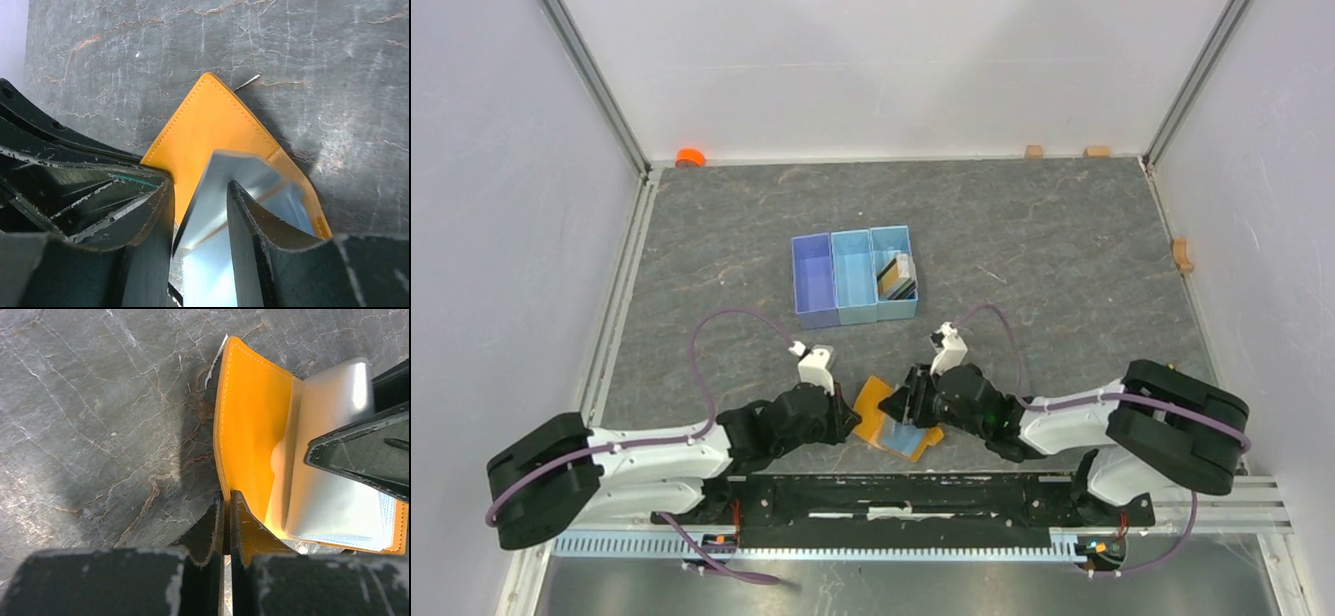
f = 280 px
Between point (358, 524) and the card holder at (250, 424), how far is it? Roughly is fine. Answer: 8 cm.
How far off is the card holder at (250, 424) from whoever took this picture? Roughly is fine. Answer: 15 cm.
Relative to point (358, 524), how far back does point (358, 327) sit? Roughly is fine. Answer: 6 cm.
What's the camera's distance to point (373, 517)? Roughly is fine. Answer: 14 cm.
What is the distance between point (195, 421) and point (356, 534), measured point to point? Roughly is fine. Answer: 11 cm.
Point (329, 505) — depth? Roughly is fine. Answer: 14 cm.
